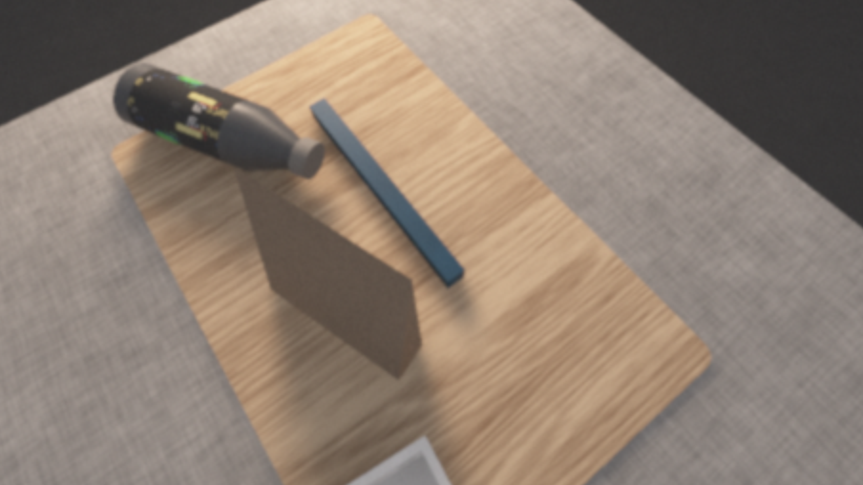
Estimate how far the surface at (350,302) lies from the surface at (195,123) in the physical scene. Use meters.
0.195 m
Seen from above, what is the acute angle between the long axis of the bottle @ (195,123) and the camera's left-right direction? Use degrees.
24°
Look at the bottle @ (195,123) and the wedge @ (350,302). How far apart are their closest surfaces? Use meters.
0.056 m
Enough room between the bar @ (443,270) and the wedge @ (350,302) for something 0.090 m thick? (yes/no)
No
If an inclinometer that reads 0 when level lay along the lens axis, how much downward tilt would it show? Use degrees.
66°
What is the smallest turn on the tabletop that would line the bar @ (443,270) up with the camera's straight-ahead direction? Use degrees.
34°
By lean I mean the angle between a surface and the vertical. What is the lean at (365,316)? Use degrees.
12°
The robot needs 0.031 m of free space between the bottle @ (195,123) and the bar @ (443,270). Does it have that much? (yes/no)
No
